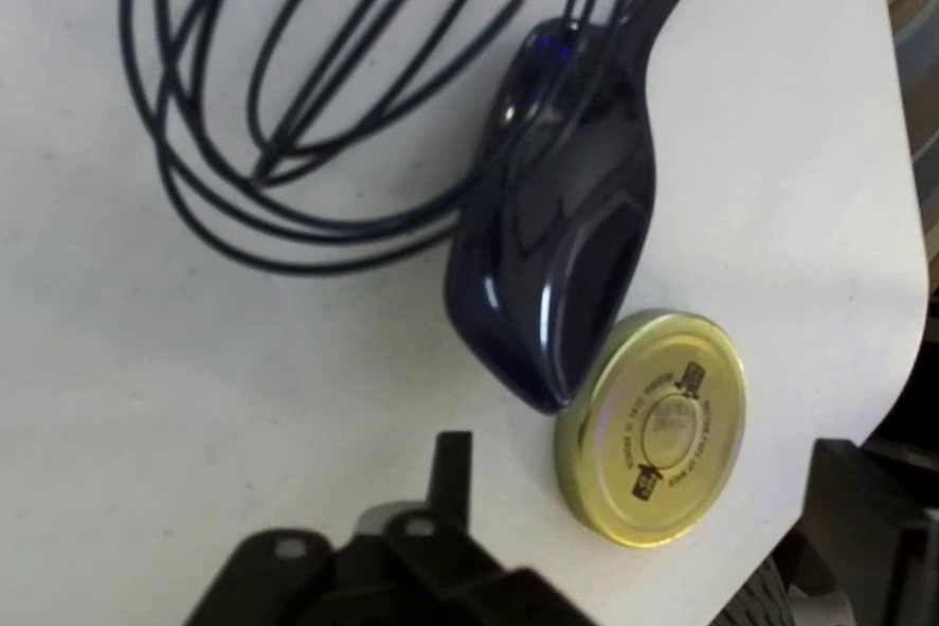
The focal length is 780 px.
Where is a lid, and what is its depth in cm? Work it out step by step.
Pixel: (651, 422)
Edge pixels: (594, 529), (717, 327)
Size in the image = √((717 − 594)² + (529 − 327)²) = 237 px
Actual size ≈ 6.5 cm
Distance from the camera = focal length × actual size / size in the image = 780 × 6.5 / 237 = 21.4 cm
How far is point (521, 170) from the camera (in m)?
0.138
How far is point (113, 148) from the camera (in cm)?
13.0
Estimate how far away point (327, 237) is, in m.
0.153
